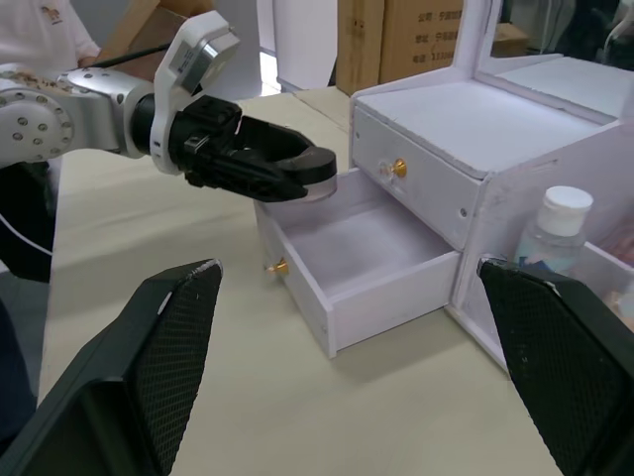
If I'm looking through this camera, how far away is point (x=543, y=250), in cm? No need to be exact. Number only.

22

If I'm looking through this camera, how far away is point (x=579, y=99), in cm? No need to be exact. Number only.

27

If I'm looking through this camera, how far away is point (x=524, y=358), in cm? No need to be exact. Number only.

8

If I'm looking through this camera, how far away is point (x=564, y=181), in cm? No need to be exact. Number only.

25

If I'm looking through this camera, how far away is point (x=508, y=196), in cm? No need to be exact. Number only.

23

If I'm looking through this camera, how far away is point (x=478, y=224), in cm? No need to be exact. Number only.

23

